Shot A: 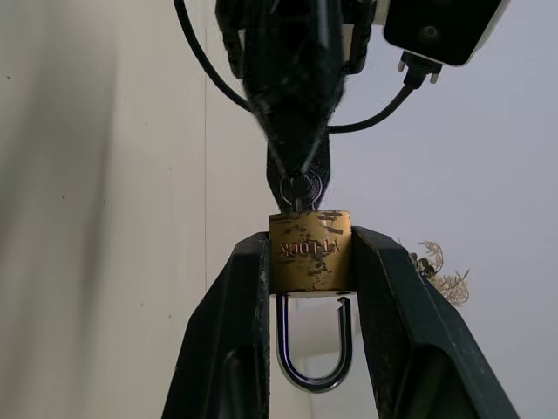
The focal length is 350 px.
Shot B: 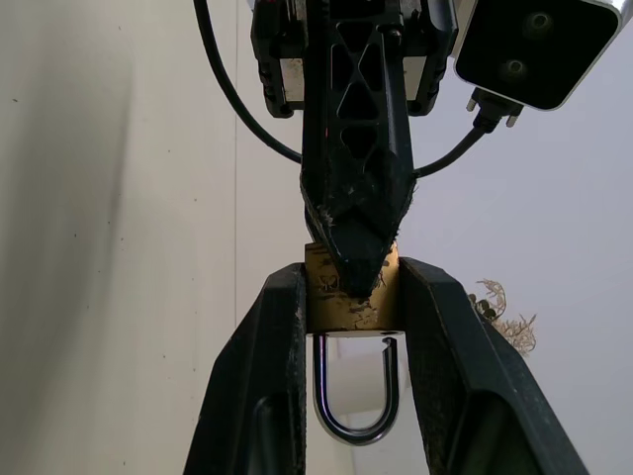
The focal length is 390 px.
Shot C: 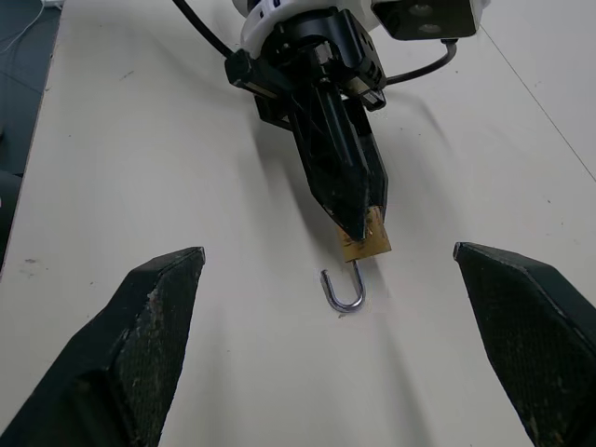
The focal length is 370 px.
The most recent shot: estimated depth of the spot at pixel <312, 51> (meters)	0.160
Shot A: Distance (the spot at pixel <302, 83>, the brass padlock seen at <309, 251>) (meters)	0.042
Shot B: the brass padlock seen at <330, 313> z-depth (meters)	0.087
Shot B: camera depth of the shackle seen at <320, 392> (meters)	0.101
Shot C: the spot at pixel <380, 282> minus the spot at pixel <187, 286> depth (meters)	0.105
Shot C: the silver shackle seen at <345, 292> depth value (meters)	0.188
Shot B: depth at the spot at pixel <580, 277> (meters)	0.645
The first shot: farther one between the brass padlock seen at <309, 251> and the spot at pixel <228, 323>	brass padlock seen at <309, 251>
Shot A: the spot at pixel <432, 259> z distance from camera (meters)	0.680
